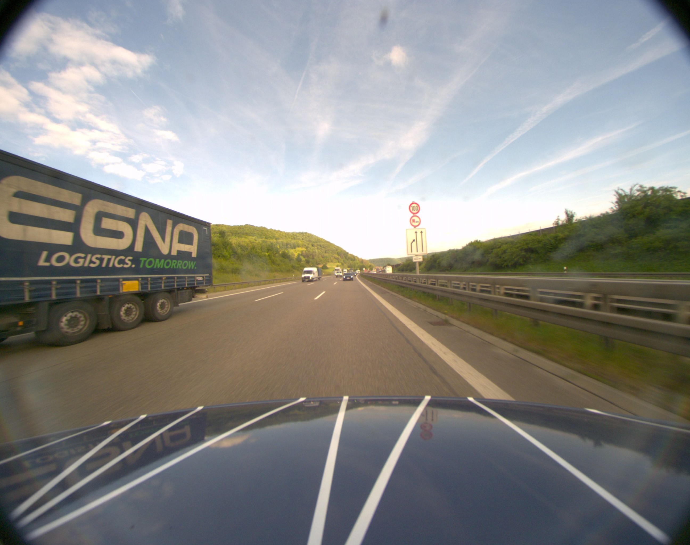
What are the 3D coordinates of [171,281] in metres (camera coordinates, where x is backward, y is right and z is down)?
(-8.83, -6.39, 0.23)

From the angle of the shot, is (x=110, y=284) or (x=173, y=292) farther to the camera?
(x=173, y=292)

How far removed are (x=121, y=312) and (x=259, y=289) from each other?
1847 centimetres

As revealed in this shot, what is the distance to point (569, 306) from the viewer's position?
5.30 metres

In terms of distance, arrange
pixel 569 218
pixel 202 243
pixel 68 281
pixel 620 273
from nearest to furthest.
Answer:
pixel 68 281
pixel 202 243
pixel 620 273
pixel 569 218

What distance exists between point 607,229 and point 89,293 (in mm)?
39893

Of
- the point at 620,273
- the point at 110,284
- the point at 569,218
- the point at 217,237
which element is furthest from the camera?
the point at 217,237

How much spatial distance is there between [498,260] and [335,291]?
107 feet

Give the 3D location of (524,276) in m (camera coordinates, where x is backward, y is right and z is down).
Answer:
(-29.58, 21.70, 0.16)

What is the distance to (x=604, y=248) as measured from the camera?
26.5 metres

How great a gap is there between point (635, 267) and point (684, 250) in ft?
9.91

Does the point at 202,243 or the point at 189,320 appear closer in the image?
the point at 189,320

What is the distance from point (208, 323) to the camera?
334 inches

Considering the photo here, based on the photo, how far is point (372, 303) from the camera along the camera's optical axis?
12.4m

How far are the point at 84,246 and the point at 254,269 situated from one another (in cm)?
4955

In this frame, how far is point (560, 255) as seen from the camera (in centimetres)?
3056

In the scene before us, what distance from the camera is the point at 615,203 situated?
27.7 m

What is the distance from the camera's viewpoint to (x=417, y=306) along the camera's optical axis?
10.2 meters

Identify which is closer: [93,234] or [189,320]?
[93,234]

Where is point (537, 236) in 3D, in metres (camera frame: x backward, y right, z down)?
(-36.03, 28.39, -5.68)

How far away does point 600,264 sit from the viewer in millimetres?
25107

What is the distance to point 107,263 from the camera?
646cm

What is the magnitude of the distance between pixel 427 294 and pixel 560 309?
15.6 ft
